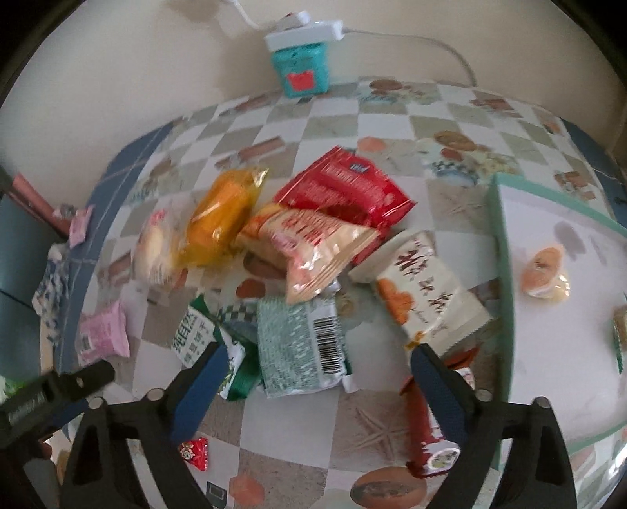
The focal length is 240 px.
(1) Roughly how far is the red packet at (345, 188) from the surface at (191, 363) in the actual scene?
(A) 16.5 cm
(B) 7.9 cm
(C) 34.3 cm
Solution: A
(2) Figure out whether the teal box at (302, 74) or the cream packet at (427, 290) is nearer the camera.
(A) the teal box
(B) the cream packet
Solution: B
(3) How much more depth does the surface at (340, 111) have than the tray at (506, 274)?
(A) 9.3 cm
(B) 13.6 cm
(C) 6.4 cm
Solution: B
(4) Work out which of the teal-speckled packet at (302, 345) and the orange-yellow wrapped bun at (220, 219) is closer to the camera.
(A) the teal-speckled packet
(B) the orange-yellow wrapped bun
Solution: A
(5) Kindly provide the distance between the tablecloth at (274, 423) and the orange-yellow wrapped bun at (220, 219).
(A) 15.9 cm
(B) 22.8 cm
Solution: A
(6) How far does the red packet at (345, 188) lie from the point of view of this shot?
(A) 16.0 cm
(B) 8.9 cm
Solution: A
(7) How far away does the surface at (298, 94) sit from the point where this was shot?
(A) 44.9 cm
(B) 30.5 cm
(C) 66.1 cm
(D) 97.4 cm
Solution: B
